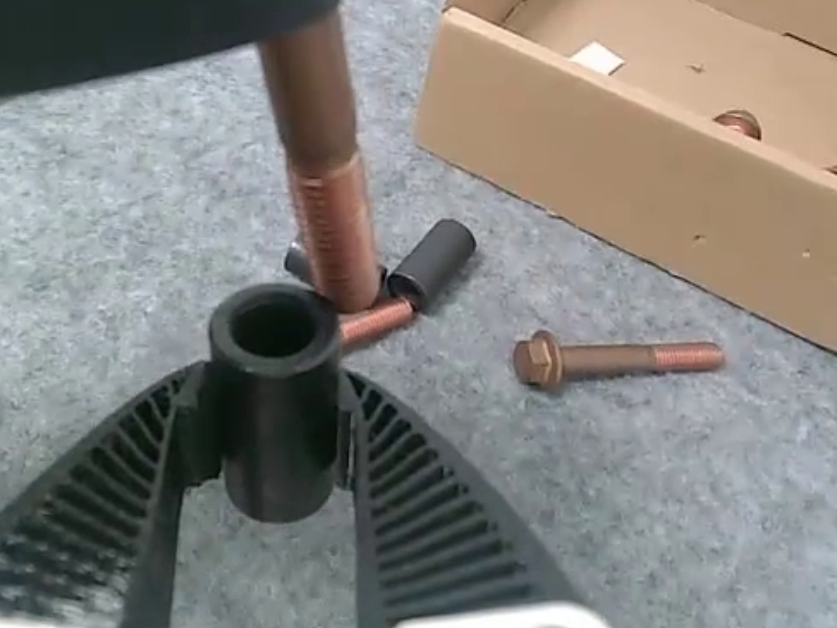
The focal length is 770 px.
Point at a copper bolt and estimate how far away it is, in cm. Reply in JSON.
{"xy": [547, 365], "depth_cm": 26.0}
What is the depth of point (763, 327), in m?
0.29
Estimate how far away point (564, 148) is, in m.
0.29
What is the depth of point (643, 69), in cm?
37.1
